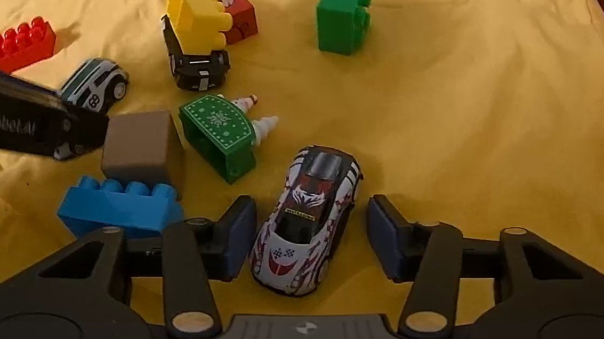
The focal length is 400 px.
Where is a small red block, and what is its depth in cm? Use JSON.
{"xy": [240, 16], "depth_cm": 22.0}
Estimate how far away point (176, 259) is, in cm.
7.6
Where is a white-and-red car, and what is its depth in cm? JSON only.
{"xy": [306, 218], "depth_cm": 14.5}
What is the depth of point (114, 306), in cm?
5.6
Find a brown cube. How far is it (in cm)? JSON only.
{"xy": [141, 147], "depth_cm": 15.4}
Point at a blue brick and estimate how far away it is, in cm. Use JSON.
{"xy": [120, 205], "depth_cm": 13.8}
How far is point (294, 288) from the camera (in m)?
0.136
